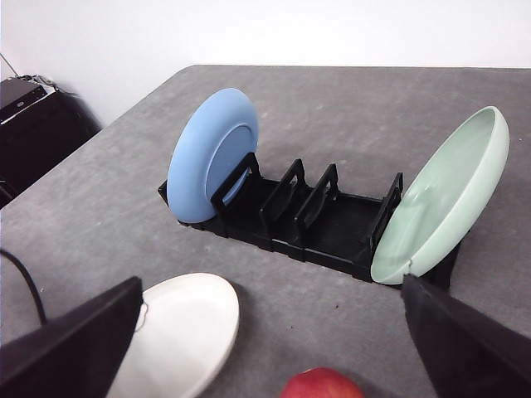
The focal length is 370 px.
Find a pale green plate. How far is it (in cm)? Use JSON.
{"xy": [450, 191], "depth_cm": 39.7}
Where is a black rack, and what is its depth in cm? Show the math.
Location: (327, 227)
Edge pixels: (226, 178), (385, 227)
Span in the image = sqrt((385 - 226)^2 + (227 - 178)^2) = 166 px
True span ≈ 22.4 cm
Distance = focal length * true span / span in the image = 370 * 22.4 / 166 = 49.9 cm
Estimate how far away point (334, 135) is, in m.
0.654
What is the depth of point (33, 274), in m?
0.621
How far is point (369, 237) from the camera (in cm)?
41.4
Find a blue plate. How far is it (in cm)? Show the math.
Location: (220, 133)
Edge pixels: (173, 213), (246, 97)
Span in the image = sqrt((246 - 173)^2 + (213 - 97)^2) = 137 px
True span ≈ 18.3 cm
Distance = focal length * true span / span in the image = 370 * 18.3 / 137 = 49.4 cm
